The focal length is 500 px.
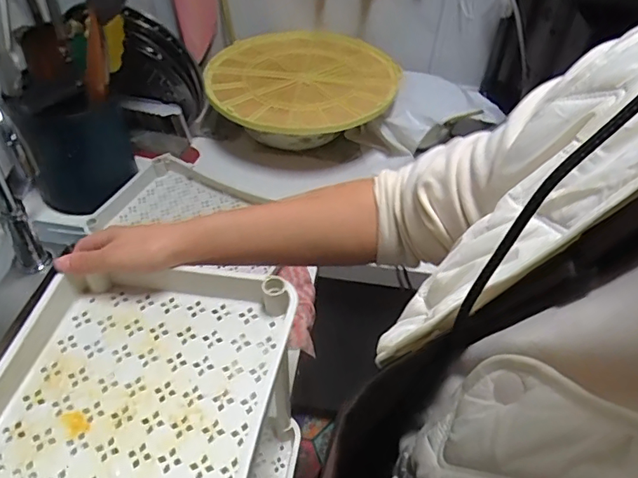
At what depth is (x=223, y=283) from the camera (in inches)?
18.54

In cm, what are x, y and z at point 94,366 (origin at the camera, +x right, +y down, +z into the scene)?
(-19.7, 11.2, 44.1)

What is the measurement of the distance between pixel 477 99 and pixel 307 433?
98.5 cm

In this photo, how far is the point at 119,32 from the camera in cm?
79.9

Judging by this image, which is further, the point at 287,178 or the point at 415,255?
the point at 287,178

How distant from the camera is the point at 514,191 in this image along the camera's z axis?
280 millimetres

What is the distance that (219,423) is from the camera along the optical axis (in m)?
0.406

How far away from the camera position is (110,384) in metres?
0.431

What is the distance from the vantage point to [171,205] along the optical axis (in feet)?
3.116

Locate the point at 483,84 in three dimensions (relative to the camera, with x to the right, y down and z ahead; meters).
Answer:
(0.378, -0.355, 1.153)

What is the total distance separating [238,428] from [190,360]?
0.260 feet

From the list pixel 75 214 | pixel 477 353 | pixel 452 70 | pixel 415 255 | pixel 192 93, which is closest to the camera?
pixel 477 353

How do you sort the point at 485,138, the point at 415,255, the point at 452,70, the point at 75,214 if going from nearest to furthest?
the point at 485,138
the point at 415,255
the point at 75,214
the point at 452,70

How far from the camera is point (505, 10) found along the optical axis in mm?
1010

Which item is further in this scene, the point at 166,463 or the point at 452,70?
the point at 452,70

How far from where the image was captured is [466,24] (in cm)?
109.4

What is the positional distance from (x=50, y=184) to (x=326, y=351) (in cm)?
64.9

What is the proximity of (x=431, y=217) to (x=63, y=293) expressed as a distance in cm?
35.5

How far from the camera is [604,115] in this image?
25.1 centimetres

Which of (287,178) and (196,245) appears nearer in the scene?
(196,245)

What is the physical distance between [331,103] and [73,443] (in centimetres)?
74.2

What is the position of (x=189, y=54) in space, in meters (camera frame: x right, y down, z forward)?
(-0.256, -0.363, 0.992)

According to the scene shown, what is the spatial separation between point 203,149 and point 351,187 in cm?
65.6
